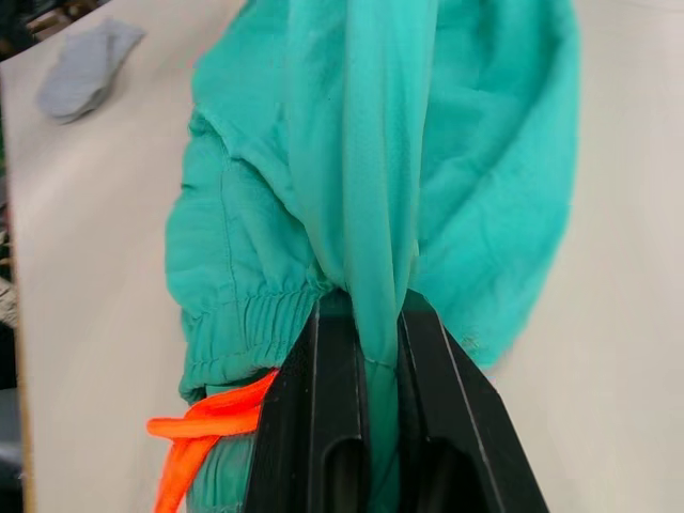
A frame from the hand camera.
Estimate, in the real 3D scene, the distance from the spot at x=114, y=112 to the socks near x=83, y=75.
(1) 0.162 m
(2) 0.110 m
(2) 0.110 m

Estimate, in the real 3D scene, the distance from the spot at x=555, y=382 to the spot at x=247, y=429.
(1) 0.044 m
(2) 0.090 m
(2) 0.090 m

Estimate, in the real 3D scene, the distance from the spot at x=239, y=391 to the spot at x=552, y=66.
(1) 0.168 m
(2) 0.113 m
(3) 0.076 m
(1) 0.168 m

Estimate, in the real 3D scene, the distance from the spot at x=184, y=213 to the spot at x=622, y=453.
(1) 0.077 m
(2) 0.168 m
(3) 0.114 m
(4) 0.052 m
(2) 0.168 m

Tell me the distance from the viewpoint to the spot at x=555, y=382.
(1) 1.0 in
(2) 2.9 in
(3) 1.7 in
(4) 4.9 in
(4) 4.9 in

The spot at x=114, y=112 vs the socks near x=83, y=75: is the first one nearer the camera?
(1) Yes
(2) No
(1) Yes

